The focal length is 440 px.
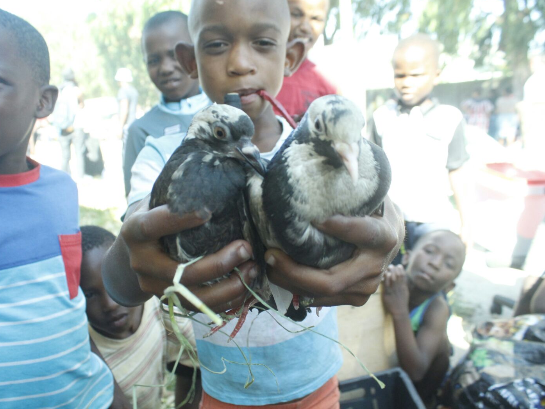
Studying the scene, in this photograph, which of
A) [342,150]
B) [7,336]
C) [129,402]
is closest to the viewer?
[342,150]

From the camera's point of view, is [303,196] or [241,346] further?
[241,346]

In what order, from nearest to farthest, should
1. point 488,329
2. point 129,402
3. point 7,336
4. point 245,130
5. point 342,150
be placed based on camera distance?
point 342,150, point 245,130, point 7,336, point 129,402, point 488,329

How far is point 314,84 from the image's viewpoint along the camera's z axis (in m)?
3.20

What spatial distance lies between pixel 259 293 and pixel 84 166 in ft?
38.6

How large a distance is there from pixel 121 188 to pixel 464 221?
8.35 meters

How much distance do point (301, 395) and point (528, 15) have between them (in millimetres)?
20076

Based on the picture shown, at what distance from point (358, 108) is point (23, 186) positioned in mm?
1496

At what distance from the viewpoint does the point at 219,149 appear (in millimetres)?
1335

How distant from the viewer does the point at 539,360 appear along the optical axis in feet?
9.19

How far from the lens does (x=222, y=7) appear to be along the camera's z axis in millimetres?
1711

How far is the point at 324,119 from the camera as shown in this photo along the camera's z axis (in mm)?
1130

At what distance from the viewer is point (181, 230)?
4.01 feet

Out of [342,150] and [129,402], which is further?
[129,402]

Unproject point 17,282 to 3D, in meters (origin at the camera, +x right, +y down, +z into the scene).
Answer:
(-1.03, 0.31, 1.72)

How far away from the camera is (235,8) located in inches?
67.2

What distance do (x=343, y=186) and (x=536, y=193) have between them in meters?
6.15

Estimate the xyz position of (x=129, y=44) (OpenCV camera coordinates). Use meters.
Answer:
(-10.81, -12.06, 32.52)

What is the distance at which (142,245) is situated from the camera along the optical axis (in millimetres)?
1300

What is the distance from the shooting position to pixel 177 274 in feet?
3.82

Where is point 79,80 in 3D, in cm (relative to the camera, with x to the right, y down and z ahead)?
(-1772, -1135, 3934)

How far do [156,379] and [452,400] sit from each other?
1937mm

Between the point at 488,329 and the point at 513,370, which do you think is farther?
the point at 488,329
